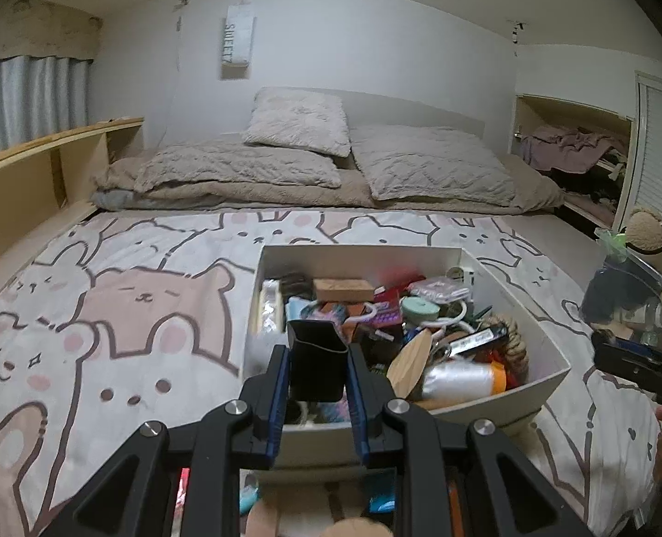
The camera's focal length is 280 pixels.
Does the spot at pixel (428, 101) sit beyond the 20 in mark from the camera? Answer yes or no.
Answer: yes
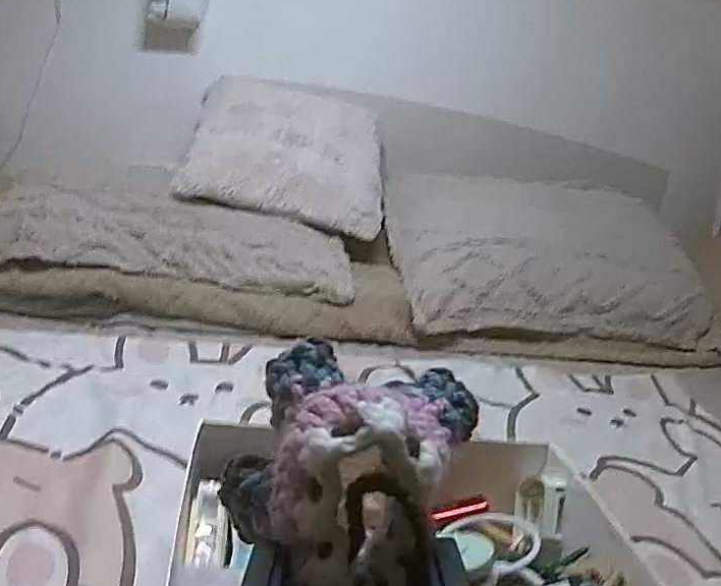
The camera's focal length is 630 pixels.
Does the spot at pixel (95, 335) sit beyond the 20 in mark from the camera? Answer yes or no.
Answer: yes
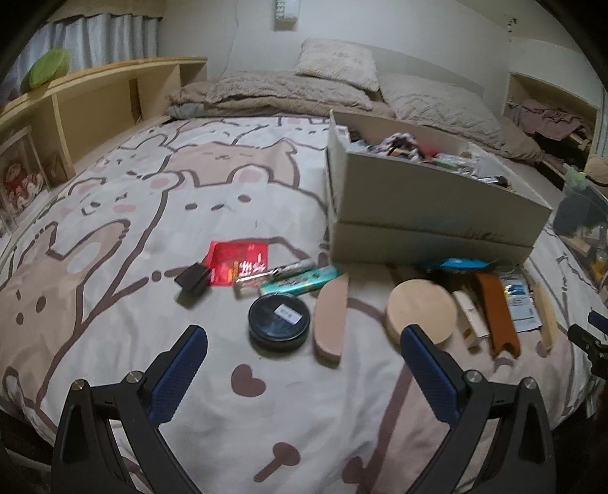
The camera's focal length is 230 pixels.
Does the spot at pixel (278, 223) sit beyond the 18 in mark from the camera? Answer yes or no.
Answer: no
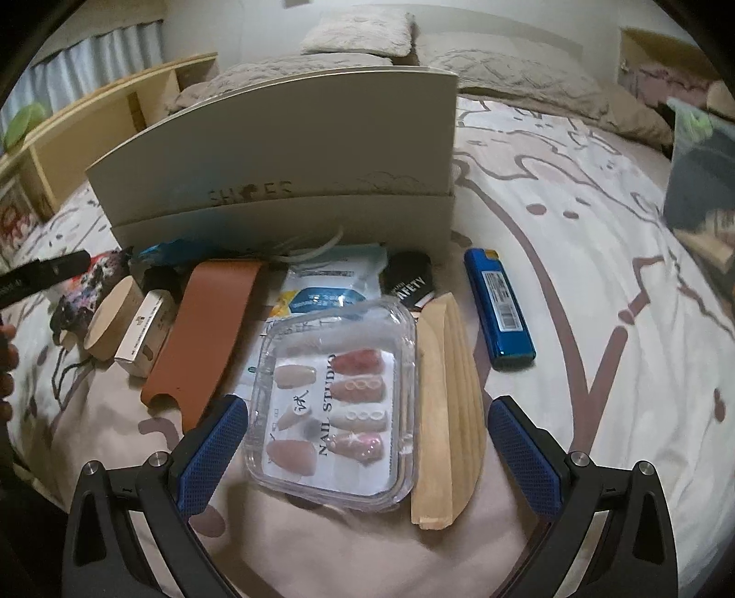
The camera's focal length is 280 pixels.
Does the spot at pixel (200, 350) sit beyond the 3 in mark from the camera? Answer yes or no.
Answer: yes
